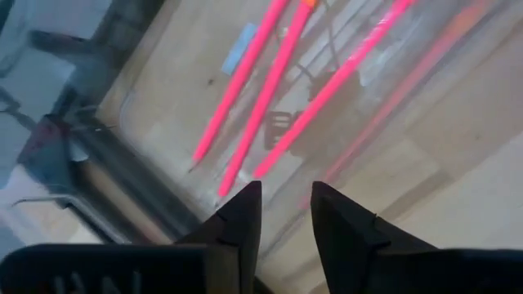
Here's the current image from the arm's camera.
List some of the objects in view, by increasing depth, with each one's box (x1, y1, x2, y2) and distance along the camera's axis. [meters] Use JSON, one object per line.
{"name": "pink pencil", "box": [218, 1, 315, 197], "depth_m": 0.177}
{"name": "pink pencil", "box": [193, 0, 288, 163], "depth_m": 0.182}
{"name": "pink pencil", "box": [254, 0, 415, 177], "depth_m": 0.184}
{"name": "black metal frame", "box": [30, 0, 201, 244], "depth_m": 0.226}

